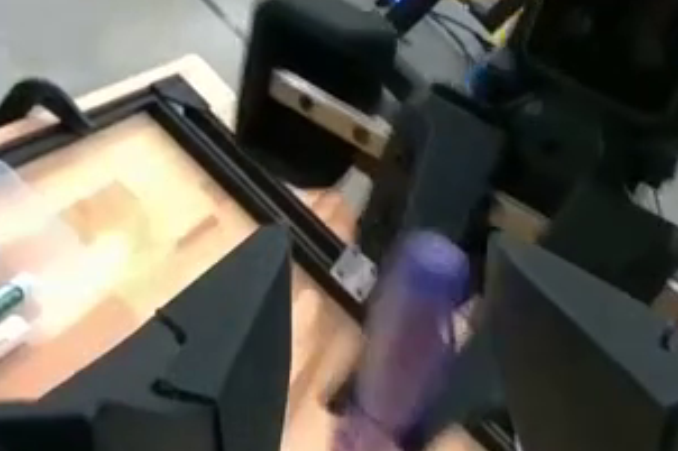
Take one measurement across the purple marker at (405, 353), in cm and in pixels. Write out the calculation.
Actual size: about 1.6 cm
Endpoints: (367, 343), (445, 365)
Apparent size = sqrt((445 - 367)^2 + (365 - 343)^2) = 81 px
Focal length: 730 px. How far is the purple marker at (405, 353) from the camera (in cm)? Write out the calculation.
Depth = focal length * actual size / apparent size = 730 * 1.6 / 81 = 14.4 cm
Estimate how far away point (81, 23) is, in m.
2.446
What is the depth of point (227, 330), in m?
0.072
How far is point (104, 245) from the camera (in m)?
0.651
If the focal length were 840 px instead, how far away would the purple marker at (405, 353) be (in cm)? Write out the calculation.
Depth = focal length * actual size / apparent size = 840 * 1.6 / 81 = 16.6 cm
